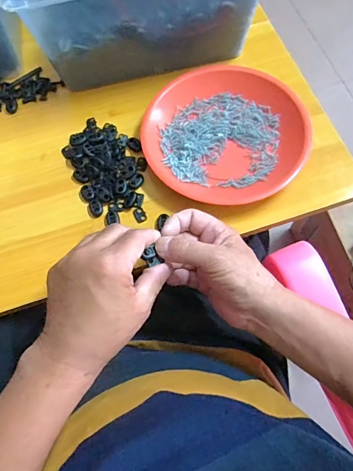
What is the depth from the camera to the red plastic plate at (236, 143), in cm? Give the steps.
Opposite edges: (140, 134), (312, 134)
True size across the line of sight ≈ 20.8 cm
Size in the image = 312 - 140 = 172 px
Focal length ≈ 370 px
Distance from the camera = focal length · true size / size in the image = 370 · 20.8 / 172 = 44.7 cm
